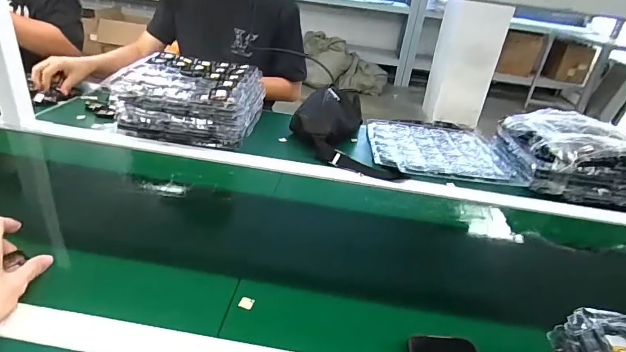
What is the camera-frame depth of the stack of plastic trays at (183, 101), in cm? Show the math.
Edges: (101, 84), (262, 109)
Actual size parallel to the image plane ≈ 37.6 cm
Size in the image = √((262 − 101)² + (109 − 84)²) = 163 px
Focal length ≈ 400 px
Distance from the camera = focal length × actual size ÷ size in the image = 400 × 37.6 ÷ 163 = 92.3 cm
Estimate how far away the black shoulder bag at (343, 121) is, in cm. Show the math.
Edges: (331, 85), (390, 180)
Actual size parallel to the image plane ≈ 25.5 cm
Size in the image = √((390 − 331)² + (180 − 85)²) = 112 px
Distance from the camera = focal length × actual size ÷ size in the image = 400 × 25.5 ÷ 112 = 91.1 cm
